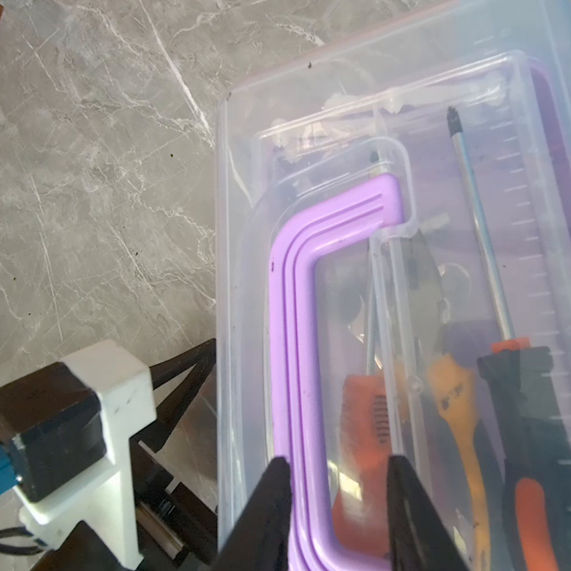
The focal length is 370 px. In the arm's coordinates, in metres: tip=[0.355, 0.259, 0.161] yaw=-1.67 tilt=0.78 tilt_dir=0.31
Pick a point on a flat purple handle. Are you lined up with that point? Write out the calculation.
Flat purple handle: at (307, 343)
Spot straight below the gripper: (421, 406)
Error right in the image: about -0.019 m
Error up in the image: about 0.031 m
Image right, in the arm's axes = (cos(yaw), sin(yaw)) = (cos(-1.67), sin(-1.67)) = (-0.099, -0.995)
Image up, in the arm's axes = (-sin(yaw), cos(yaw)) = (0.995, -0.099)
Move = error right * image right + error up * image up = -0.019 * (-0.099, -0.995) + 0.031 * (0.995, -0.099) = (0.033, 0.016) m
New position = tip + move = (0.355, 0.259) + (0.033, 0.016) = (0.388, 0.275) m
Distance to move = sqrt(0.033^2 + 0.016^2) = 0.037 m
Lined up (within 0.02 m)? 0.037 >= 0.02, so no
